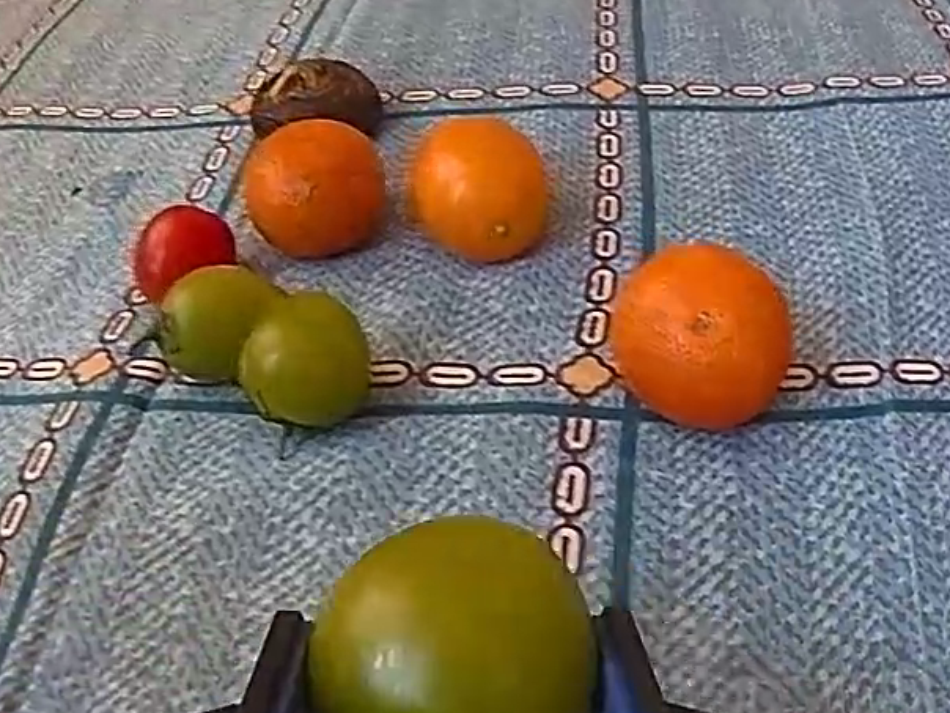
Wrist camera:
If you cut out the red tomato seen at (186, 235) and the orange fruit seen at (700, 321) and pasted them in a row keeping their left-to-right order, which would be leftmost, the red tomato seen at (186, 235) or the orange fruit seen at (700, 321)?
the red tomato
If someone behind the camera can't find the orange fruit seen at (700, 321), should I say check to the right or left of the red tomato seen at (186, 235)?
right
